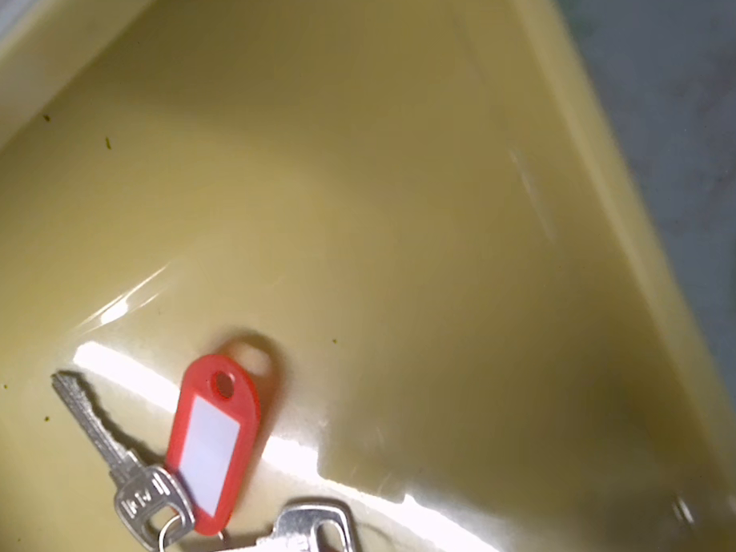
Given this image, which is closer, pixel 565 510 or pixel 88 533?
pixel 565 510

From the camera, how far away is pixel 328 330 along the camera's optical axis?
0.126 meters

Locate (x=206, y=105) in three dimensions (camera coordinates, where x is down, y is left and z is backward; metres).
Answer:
(-0.034, 0.037, -0.124)

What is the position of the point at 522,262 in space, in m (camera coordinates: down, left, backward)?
(-0.002, -0.032, -0.120)

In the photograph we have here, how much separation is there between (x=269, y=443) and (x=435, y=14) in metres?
0.095

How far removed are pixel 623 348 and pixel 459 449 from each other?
0.129 ft

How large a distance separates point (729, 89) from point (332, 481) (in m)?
0.109

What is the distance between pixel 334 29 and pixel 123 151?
0.054 m

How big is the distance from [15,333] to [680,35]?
6.45 inches

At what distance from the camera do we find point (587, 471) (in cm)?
12.0

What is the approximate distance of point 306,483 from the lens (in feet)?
0.428

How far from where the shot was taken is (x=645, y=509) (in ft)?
0.390

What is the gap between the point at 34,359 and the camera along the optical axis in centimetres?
13.9

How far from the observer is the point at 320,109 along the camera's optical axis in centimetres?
12.2

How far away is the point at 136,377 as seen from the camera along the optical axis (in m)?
0.135

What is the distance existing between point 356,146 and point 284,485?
78 mm

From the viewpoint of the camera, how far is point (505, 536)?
12.4cm

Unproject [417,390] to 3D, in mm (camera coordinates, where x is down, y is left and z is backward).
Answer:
(25, -11, -124)

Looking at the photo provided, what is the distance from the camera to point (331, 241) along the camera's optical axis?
12.4 centimetres
